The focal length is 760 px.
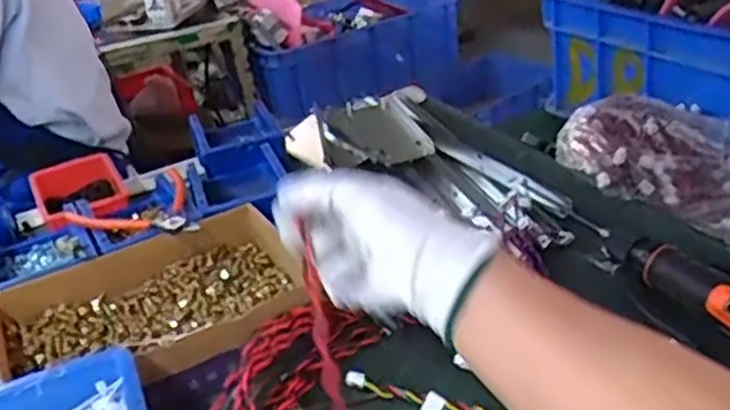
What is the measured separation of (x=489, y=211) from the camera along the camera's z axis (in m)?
0.799

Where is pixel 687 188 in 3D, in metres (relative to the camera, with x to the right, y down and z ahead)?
(0.340, -0.018, 0.799)

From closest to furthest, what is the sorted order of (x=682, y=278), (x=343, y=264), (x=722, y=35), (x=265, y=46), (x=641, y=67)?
(x=343, y=264) < (x=682, y=278) < (x=722, y=35) < (x=641, y=67) < (x=265, y=46)

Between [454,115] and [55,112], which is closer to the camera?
[454,115]

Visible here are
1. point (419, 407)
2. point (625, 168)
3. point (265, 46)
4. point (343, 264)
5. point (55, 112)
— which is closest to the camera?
point (343, 264)

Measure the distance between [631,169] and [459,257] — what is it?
435 mm

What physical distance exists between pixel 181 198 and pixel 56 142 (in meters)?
0.515

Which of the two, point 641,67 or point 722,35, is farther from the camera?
point 641,67

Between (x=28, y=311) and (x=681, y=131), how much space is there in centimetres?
69.4

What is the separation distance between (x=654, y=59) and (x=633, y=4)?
0.333ft

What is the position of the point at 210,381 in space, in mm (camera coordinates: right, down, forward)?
(-128, 146, 627)

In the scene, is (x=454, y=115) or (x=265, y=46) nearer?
(x=454, y=115)

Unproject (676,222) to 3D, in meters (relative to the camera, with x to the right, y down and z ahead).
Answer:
(0.319, 0.018, 0.777)

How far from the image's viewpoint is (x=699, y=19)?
0.962 m

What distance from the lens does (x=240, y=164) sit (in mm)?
943

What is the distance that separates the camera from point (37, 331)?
0.700 meters

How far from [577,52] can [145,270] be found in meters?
0.730

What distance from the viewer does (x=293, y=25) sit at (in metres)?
2.047

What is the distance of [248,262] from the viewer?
2.509ft

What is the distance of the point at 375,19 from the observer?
7.015ft

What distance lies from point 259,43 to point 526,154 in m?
1.259

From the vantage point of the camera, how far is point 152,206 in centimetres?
88.7

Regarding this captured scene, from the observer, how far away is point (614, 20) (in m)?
1.067
